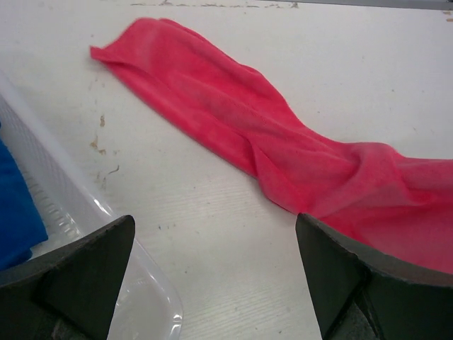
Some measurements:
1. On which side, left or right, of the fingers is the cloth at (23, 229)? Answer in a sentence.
In the photo, the cloth at (23, 229) is found to the left of the gripper.
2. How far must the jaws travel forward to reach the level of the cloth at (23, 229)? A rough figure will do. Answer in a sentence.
Along the tool axis, the cloth at (23, 229) sits beyond the tool tip by 5 centimeters.
